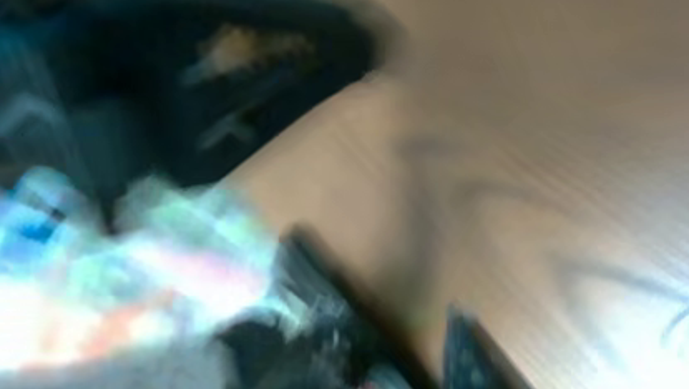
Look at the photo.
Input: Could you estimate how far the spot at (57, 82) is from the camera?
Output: Roughly 13 centimetres
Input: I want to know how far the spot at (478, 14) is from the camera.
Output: Roughly 44 centimetres
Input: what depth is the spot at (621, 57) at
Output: Roughly 33 centimetres
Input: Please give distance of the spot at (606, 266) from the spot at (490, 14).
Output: Roughly 22 centimetres
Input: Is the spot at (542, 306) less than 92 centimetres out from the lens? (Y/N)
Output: Y
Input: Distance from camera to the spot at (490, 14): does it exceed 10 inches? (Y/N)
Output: Y
